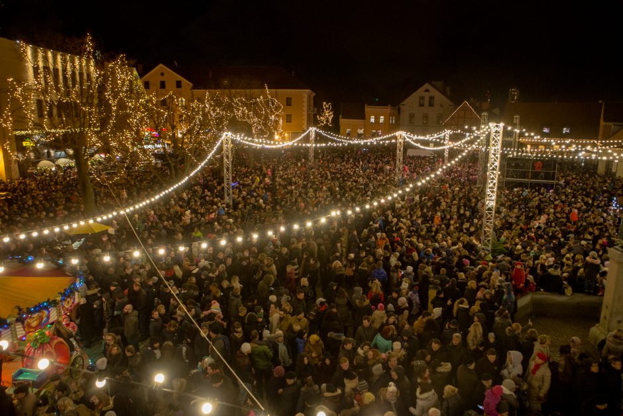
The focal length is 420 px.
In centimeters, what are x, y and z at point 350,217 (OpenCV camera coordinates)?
(115, 27, 1248)

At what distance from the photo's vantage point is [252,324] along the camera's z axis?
20.8ft

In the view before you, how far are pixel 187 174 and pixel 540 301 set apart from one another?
15.1 metres

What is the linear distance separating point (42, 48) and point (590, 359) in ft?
61.3

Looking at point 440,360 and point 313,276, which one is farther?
point 313,276

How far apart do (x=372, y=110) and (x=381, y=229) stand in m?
37.4

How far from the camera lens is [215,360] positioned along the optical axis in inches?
222

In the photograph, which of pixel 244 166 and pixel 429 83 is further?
pixel 429 83

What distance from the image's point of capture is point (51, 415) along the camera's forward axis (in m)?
4.45

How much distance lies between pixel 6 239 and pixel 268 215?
659 cm

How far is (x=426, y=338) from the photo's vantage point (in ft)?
20.3

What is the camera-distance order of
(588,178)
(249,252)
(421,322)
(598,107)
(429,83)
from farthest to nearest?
(429,83), (598,107), (588,178), (249,252), (421,322)

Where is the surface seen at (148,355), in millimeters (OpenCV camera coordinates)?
(-2196, 1986, 5672)

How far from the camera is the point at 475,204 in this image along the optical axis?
14.7m

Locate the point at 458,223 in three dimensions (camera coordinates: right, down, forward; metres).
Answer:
(4.55, 0.47, 13.02)

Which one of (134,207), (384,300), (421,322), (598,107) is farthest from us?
(598,107)

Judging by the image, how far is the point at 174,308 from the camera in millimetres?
6934

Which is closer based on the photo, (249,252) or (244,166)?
(249,252)

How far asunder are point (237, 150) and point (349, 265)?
23747 millimetres

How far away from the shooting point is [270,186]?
59.2 feet

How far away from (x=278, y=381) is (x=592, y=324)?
21.4 ft

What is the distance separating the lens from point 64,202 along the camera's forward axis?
14.3 meters

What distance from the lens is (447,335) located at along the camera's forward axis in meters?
5.89
